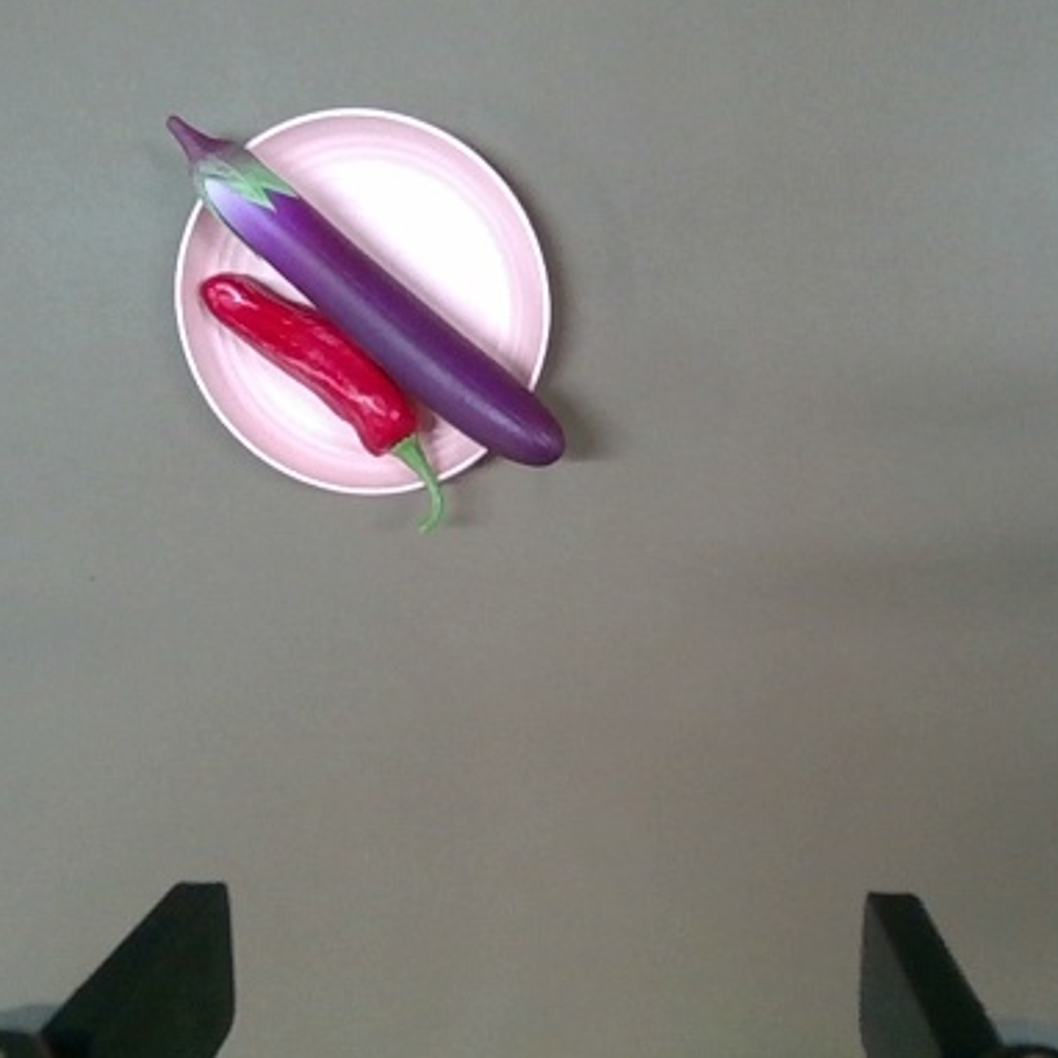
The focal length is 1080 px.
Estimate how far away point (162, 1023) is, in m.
0.129
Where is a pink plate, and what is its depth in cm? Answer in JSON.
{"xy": [414, 192], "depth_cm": 56.8}
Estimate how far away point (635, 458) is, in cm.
60.4
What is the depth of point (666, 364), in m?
0.592
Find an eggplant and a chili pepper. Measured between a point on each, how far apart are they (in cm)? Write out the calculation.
Eggplant: at (425, 355), depth ≈ 53.6 cm
Chili pepper: at (294, 336), depth ≈ 55.4 cm
Difference across the image ≈ 7.2 cm
Depth difference = 55.4 − 53.6 = 1.8 cm
Straight-line distance = √(difference across the image² + depth difference²) = √(7.2² + 1.8²) = 7.4 cm
